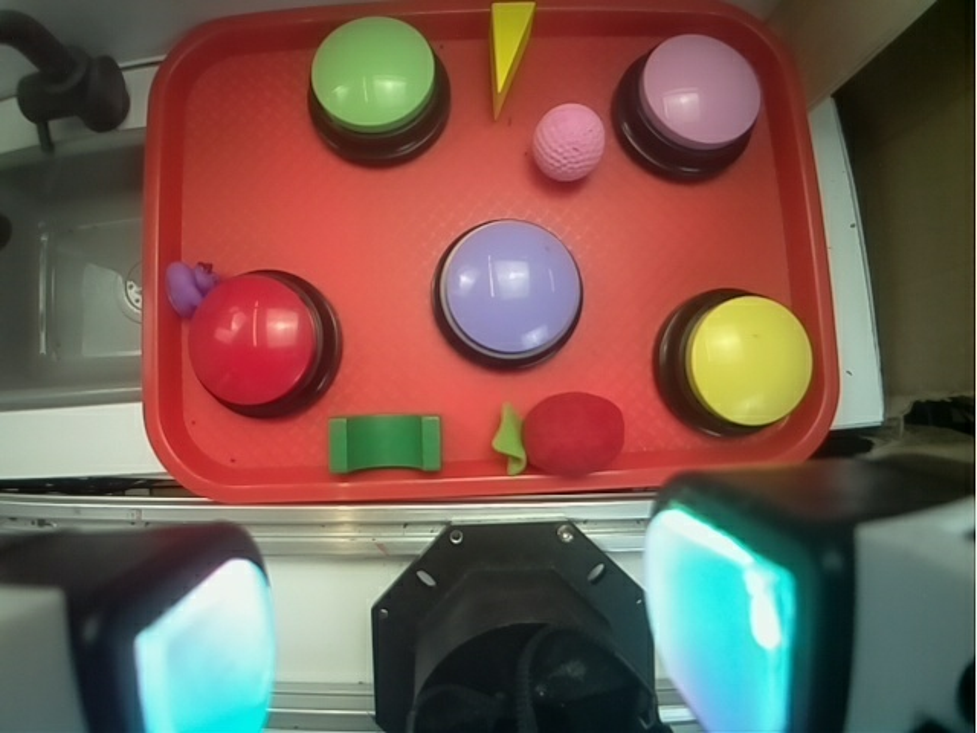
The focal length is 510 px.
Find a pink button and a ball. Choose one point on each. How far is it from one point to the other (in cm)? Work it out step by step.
Pink button: at (696, 95), depth ≈ 27.6 cm
Ball: at (568, 141), depth ≈ 27.4 cm
Gap in the image plane ≈ 8.1 cm
Depth gap = 27.6 - 27.4 = 0.2 cm
Distance = √(gap in the image plane² + depth gap²) = √(8.1² + 0.2²) = 8.1 cm
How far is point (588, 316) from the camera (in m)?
0.303
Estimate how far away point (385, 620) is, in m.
0.262
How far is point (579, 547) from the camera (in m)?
0.274
